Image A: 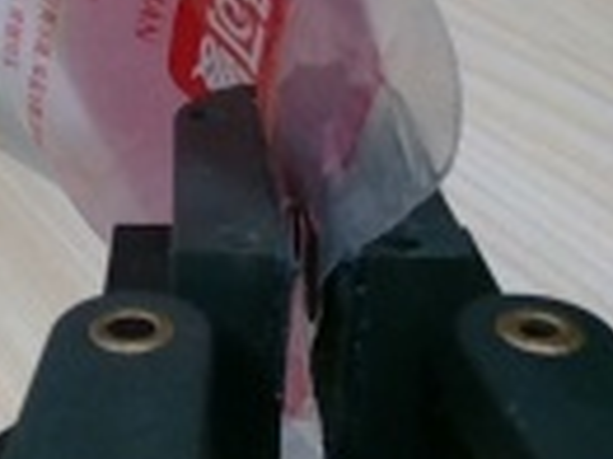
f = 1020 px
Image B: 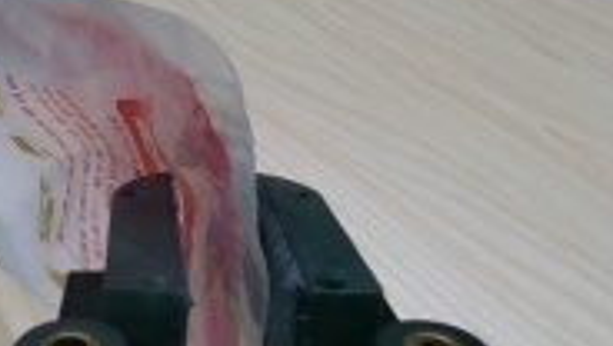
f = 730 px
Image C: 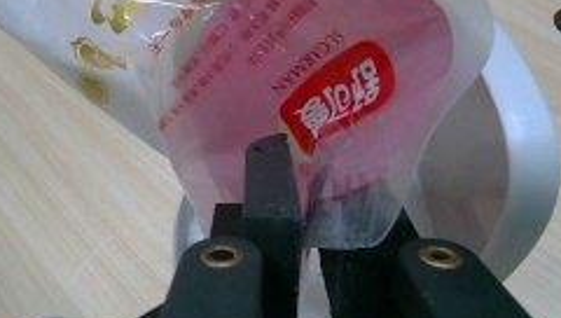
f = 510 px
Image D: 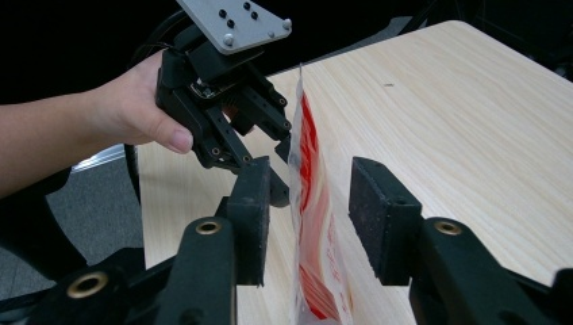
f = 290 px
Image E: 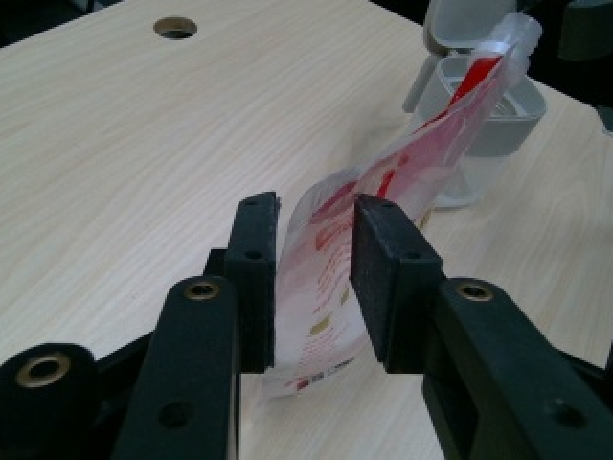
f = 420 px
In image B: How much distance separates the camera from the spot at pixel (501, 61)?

46.3 centimetres

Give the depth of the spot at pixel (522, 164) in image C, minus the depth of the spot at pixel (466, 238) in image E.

-24.4 centimetres

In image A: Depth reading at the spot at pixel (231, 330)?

8.2 centimetres

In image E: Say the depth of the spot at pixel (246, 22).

49.9 centimetres

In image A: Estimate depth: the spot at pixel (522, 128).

34.6 centimetres

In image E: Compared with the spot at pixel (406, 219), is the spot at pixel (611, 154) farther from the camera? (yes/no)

Yes

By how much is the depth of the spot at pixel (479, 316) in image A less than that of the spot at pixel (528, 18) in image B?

41.6 centimetres

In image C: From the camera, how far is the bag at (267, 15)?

9.4 centimetres

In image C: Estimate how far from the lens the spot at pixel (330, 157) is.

9.3 centimetres

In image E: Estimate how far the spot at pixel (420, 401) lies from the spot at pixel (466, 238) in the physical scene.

14.7 centimetres

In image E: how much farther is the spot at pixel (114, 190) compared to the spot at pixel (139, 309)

5.2 centimetres

